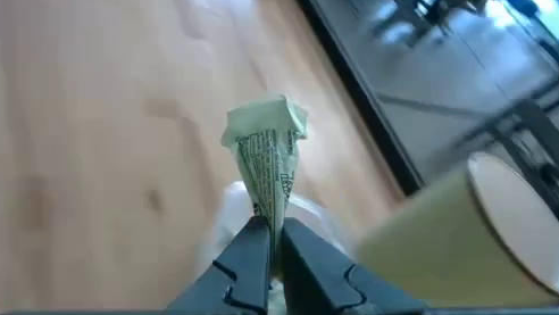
(1) What's the depth to point column 113, row 256 in millimetres?
Solution: 193
(2) Is the distance from the camera to point column 314, row 164 smaller than the distance from the camera to the packet at column 269, row 152?
Solution: Nope.
(3) Give me the depth of point column 476, row 122. Give it in millimetres.
Solution: 3490
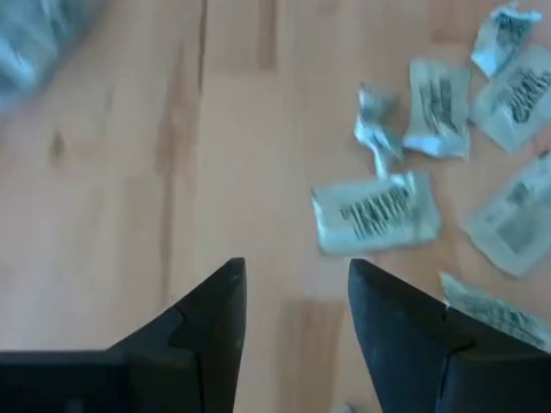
(4) What's the depth to the loose packets at column 373, row 215 in millimetres?
Solution: 182
(5) Is the distance from the camera to point column 158, row 68 smaller than the distance from the camera to point column 372, row 305?
Solution: Nope.
(6) Give me the depth of point column 295, row 235. Give it in millimetres.
Solution: 185
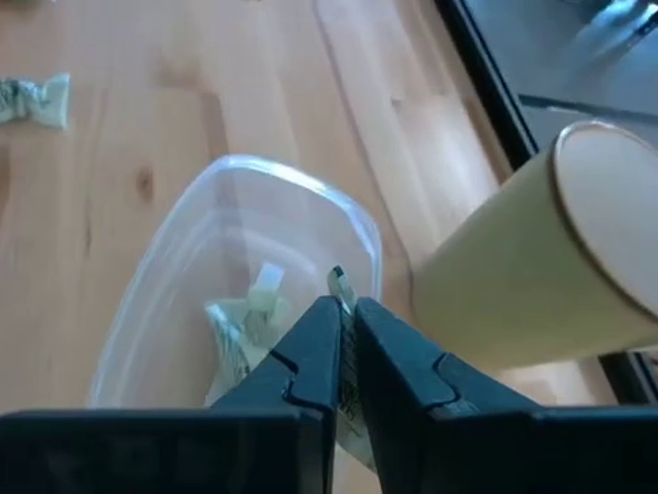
(7) What's the depth to the tub at column 173, row 309 in millimetres?
Solution: 206
(8) Is the distance from the camera to point column 299, row 221 smaller than the distance from the camera to point column 136, row 295?
Solution: Nope.
(9) Give me the depth of point column 247, row 62. Give it in millimetres.
Solution: 297
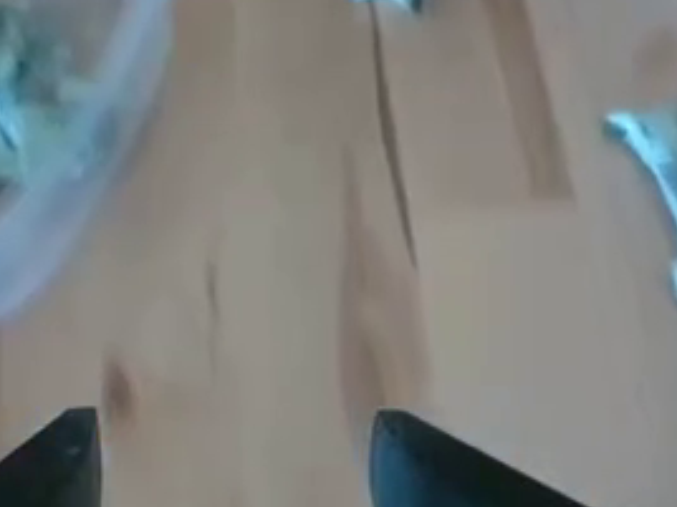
(10) What's the depth to point column 160, row 36 in millimetres?
Solution: 255
(11) Give me the depth of point column 208, row 64. Give it in millimetres.
Solution: 261
